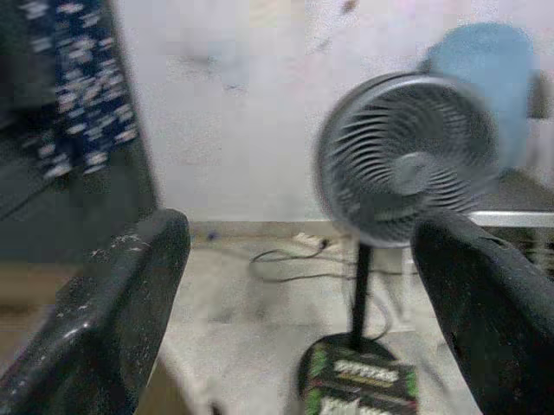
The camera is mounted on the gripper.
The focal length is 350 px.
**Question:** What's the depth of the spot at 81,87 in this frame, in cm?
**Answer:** 81.6

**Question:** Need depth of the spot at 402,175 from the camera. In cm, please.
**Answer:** 49.1

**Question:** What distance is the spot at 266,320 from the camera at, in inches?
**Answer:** 41.5

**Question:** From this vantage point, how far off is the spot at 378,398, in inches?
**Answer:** 28.5

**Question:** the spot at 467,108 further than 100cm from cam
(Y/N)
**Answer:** N

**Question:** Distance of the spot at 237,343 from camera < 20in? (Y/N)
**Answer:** N

